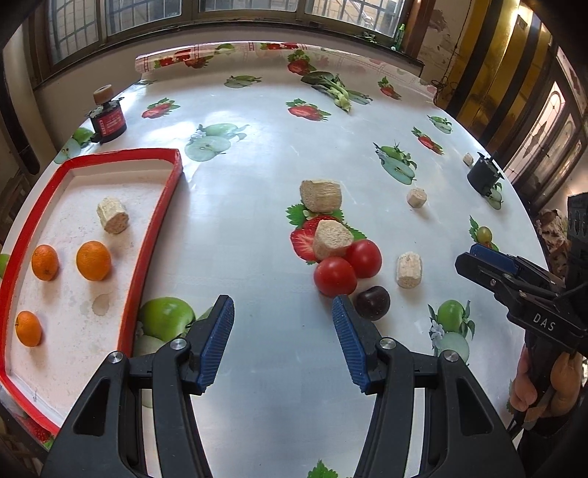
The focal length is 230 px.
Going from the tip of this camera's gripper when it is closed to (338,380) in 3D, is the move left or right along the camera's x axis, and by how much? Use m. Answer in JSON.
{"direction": "right", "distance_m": 0.042}

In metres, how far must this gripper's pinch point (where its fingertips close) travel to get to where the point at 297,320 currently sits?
0.045

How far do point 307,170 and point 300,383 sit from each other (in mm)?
221

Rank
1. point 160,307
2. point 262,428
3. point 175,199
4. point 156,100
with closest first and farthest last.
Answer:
point 262,428 → point 160,307 → point 175,199 → point 156,100

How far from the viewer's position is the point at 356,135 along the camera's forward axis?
323mm

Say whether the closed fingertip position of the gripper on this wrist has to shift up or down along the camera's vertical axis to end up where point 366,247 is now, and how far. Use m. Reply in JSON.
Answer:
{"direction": "up", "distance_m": 0.030}

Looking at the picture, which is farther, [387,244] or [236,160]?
[236,160]

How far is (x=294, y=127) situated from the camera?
30.8cm

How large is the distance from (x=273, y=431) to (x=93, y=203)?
0.291m

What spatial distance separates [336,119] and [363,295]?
0.311 metres

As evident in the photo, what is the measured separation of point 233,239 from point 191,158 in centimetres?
13.2

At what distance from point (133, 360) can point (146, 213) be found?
0.559ft

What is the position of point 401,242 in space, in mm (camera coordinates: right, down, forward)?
(127, 1, 219)

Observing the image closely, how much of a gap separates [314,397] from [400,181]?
279 millimetres

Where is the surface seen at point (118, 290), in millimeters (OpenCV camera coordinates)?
(-140, 42, 154)

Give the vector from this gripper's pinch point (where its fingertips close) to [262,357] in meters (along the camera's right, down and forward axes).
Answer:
(-0.014, 0.049, 0.017)

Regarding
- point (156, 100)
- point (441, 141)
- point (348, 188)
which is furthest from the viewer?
point (441, 141)

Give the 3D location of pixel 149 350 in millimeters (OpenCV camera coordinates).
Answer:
(-101, 83, 136)

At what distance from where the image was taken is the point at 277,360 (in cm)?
14.8

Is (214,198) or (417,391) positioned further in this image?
(214,198)

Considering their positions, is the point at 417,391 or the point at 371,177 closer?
the point at 417,391

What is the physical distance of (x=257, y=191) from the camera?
0.754 feet

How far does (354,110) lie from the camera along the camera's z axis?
1.253 ft

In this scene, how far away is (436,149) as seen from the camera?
363 mm

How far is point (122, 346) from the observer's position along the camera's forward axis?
0.112 meters

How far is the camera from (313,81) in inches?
16.78

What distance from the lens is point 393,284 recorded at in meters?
0.191
